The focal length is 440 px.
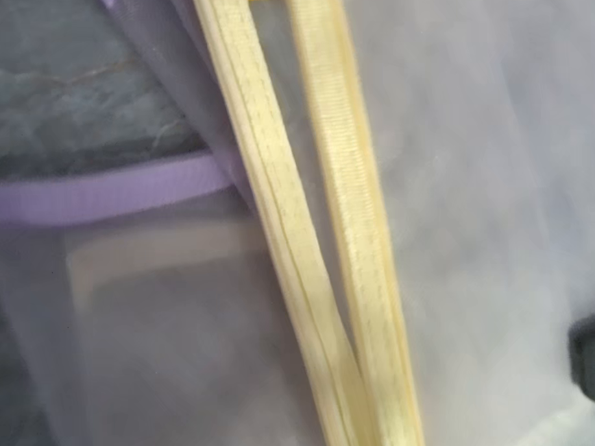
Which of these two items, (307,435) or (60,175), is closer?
(60,175)

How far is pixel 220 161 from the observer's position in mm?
142

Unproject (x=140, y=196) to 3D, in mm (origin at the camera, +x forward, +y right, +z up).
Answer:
(129, -42, 7)

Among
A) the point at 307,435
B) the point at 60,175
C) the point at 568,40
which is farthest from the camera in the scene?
the point at 307,435

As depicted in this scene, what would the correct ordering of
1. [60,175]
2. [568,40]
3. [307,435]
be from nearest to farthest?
1. [568,40]
2. [60,175]
3. [307,435]

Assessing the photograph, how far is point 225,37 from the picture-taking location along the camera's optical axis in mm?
119

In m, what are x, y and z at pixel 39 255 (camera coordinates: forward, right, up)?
(0.116, -0.061, -0.008)

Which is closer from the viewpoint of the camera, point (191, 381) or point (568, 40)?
point (568, 40)

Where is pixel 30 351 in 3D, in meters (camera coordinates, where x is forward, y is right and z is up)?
(0.114, -0.062, -0.029)

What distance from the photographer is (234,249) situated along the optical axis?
0.465ft

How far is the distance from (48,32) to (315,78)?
0.070 metres

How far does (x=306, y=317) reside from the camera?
118 millimetres

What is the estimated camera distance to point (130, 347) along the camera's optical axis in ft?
0.406

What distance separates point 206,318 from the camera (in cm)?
13.5

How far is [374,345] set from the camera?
12.1 cm

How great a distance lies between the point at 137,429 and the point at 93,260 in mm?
43

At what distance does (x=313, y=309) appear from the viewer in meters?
0.117

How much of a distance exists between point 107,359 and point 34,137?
5.5cm

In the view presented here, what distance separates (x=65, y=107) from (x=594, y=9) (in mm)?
138

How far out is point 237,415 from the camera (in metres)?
0.135

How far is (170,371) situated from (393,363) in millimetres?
63

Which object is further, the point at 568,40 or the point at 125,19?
the point at 125,19

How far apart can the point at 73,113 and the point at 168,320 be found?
0.188 ft
